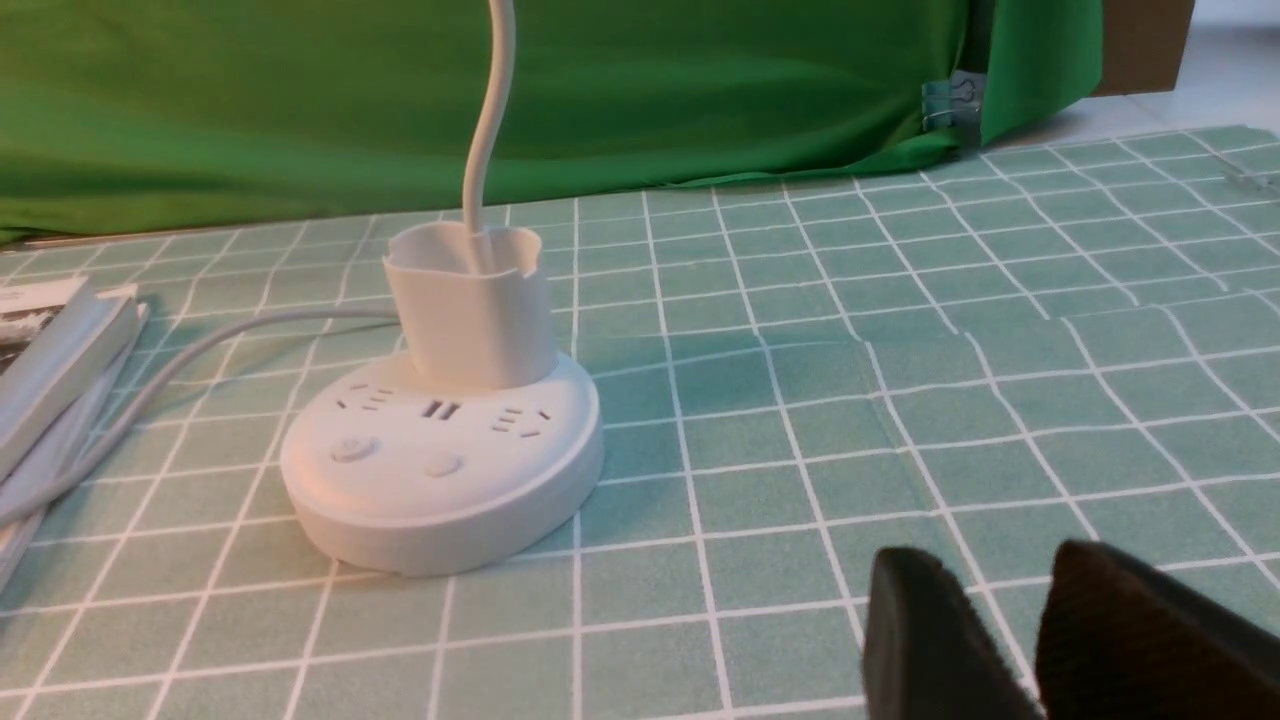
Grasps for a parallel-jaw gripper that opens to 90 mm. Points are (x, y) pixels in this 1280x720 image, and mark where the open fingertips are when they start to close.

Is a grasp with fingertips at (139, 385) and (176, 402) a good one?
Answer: Yes

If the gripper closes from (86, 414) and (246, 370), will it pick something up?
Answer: No

